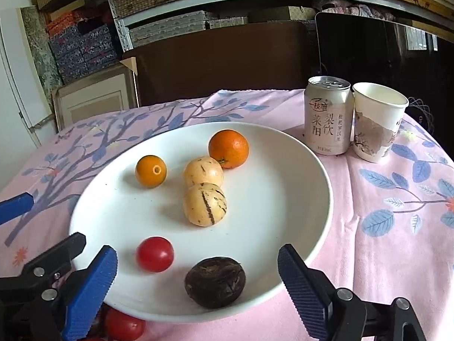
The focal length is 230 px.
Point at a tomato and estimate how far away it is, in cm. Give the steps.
Location: (154, 252)
Opposite edges: (155, 236), (155, 272)
Size in pixels = 272 - 236 = 36 px
True size ≈ 2.8 cm
Distance = focal length · true size / size in pixels = 230 · 2.8 / 36 = 17.9 cm
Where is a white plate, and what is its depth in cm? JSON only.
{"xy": [280, 196], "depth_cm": 21.5}
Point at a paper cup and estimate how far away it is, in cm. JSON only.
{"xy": [379, 107], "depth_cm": 17.5}
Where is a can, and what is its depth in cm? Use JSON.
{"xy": [328, 95], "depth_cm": 21.2}
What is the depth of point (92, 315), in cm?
8.1
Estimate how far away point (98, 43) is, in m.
1.058
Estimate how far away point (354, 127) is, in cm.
23.3
